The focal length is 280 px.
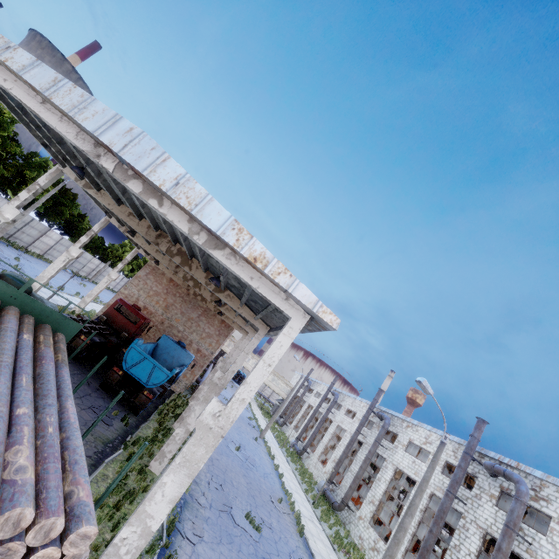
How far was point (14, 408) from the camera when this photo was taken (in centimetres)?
399

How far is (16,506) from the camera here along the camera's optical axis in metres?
2.81

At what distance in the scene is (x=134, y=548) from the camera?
230 inches

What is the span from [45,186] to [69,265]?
3411 centimetres

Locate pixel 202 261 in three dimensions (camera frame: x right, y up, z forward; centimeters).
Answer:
(-338, 78, 1221)

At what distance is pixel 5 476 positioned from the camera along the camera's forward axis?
3.09 m

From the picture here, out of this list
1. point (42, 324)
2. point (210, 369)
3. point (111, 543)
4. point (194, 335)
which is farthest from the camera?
point (210, 369)

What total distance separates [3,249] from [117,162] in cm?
2944

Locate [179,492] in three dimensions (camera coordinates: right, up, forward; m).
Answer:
(-2.22, -4.71, 6.19)

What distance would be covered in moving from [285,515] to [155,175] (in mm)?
21210

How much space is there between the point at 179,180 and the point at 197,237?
1.53 meters

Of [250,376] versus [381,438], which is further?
[381,438]

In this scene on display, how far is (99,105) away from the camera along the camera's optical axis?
7.34m

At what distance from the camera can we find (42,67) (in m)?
7.26

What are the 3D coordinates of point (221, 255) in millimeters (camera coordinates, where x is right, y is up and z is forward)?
(-1561, 646, 7512)

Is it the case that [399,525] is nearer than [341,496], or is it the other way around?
[399,525]

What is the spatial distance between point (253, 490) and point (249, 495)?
1312mm

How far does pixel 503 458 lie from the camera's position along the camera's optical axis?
18.2 m

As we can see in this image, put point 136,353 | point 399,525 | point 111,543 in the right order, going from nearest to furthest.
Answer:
1. point 111,543
2. point 399,525
3. point 136,353

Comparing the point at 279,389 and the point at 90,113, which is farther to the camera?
the point at 279,389

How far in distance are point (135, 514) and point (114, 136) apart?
8872 mm

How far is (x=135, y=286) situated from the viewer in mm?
26469

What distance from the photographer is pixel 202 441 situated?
6488mm
